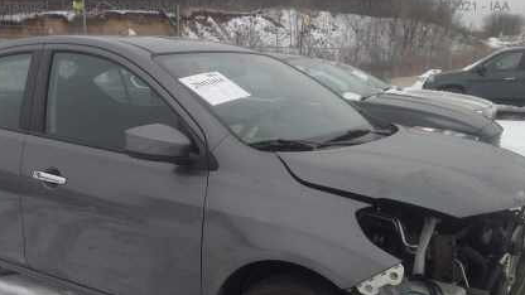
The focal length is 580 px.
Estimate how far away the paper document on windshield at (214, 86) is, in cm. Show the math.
Edges: (178, 79), (250, 95)
True size ≈ 38.5 cm
Size in the image = √((250 - 178)² + (95 - 79)²) = 74 px
Distance = focal length · true size / size in the image = 580 · 38.5 / 74 = 301.8 cm
